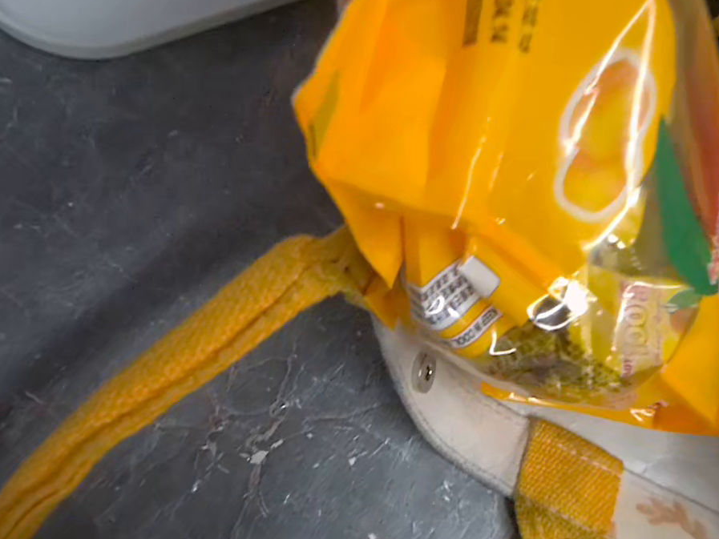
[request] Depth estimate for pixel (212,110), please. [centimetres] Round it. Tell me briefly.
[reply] I'd say 24 centimetres.
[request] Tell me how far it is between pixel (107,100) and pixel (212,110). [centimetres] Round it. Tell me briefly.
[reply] Around 4 centimetres.
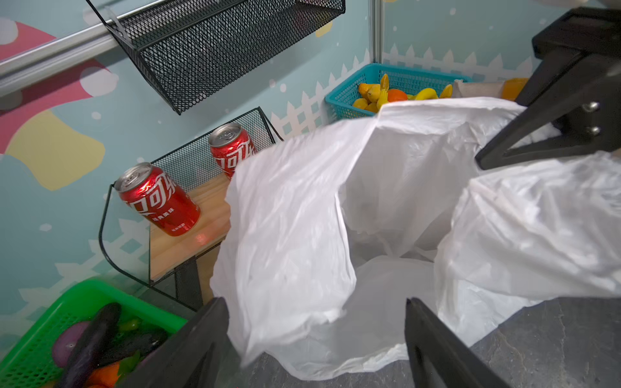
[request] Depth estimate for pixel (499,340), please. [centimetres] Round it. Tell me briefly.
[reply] I'd say 33 centimetres.
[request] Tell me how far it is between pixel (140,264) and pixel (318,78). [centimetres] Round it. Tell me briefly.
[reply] Around 67 centimetres.
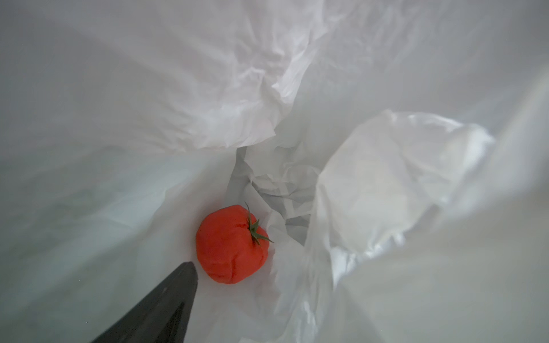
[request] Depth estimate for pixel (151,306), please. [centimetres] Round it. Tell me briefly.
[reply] I'd say 7 centimetres.
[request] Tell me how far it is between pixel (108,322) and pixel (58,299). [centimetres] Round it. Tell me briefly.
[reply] Around 5 centimetres.
